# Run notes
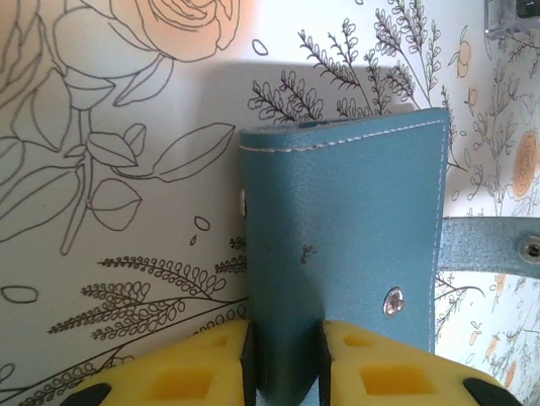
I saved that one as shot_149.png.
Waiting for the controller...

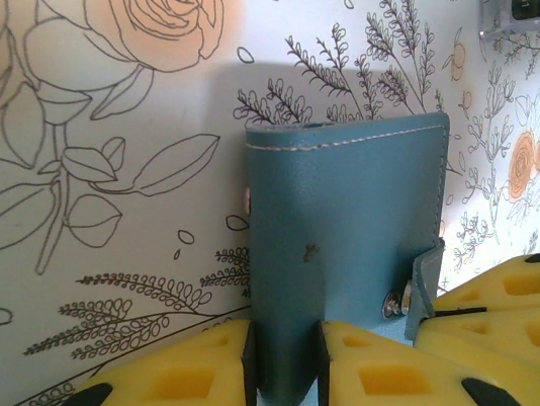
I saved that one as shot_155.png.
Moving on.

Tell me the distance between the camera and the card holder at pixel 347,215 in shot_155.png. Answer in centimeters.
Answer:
8.7 centimetres from the camera.
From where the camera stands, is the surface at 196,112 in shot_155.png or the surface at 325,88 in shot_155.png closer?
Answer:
the surface at 196,112 in shot_155.png
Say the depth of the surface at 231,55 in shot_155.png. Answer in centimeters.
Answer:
Approximately 8.2 centimetres.
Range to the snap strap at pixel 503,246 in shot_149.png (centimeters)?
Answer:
It's 12.8 centimetres away.
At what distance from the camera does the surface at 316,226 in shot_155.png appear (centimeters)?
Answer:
The surface at 316,226 in shot_155.png sits about 8.1 centimetres away.
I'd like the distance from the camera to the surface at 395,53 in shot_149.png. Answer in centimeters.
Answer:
Somewhere near 12.0 centimetres.
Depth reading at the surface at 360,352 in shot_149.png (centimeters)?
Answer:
About 7.2 centimetres.
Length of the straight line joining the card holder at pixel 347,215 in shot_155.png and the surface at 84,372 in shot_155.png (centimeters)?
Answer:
Around 6.1 centimetres, point to point.
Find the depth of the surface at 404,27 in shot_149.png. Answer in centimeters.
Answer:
12.0 centimetres or so.
